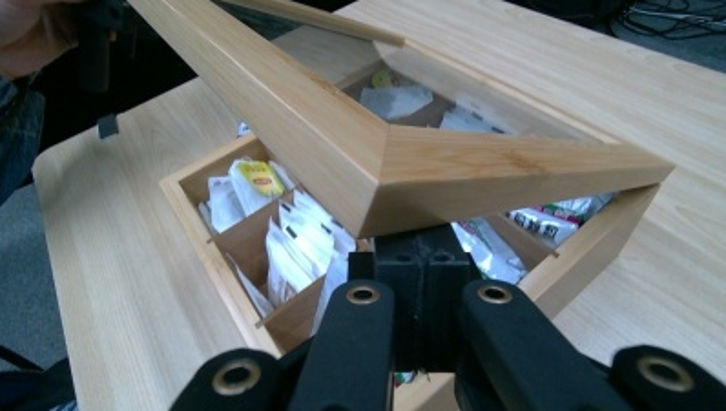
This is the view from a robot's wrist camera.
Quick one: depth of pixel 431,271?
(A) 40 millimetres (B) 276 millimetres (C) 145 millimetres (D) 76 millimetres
D
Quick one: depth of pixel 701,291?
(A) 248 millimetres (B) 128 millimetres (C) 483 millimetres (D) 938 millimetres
A
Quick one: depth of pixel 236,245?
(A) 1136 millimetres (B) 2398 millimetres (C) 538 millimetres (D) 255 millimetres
D
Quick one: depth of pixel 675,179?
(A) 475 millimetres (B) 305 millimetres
B
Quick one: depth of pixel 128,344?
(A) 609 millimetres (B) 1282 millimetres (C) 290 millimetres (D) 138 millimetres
C
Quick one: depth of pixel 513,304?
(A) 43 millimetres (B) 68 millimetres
B
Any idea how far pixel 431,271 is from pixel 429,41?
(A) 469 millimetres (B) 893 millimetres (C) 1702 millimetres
A
